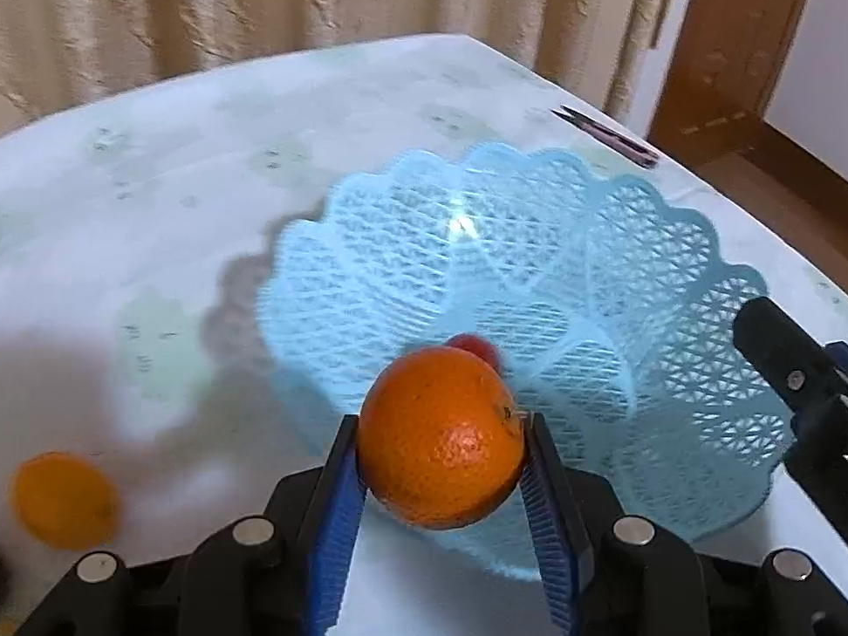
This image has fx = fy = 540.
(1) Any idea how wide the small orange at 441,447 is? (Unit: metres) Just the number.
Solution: 0.034
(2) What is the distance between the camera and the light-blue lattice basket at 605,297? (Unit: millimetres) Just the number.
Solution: 266
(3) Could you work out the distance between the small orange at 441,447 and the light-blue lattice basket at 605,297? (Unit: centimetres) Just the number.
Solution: 18.9
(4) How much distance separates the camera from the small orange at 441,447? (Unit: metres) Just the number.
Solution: 0.099
